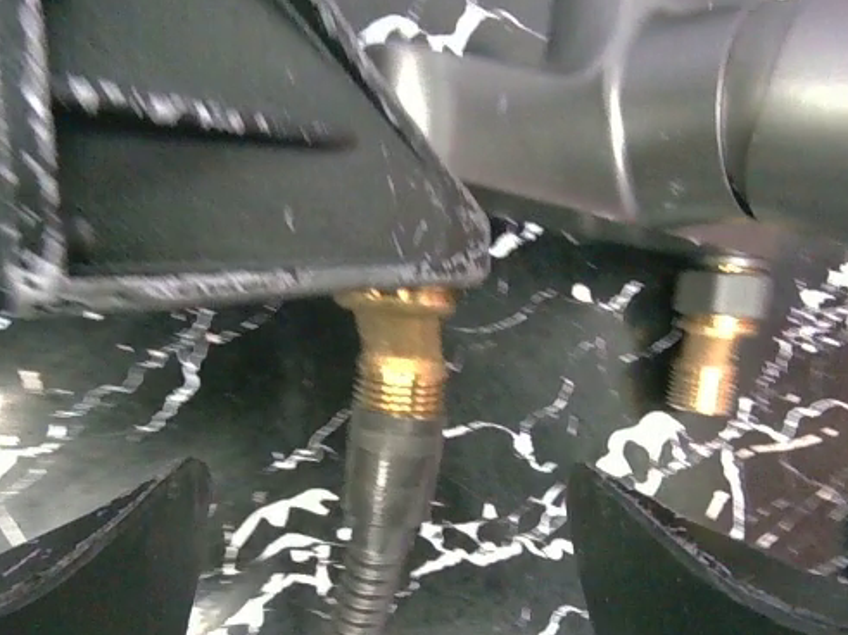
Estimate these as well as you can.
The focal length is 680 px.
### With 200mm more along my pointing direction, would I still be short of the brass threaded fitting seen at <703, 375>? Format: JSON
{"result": false}

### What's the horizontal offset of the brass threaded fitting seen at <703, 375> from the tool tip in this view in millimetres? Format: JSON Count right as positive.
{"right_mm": 106}

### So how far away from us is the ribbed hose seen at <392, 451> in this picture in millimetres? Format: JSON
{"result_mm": 145}

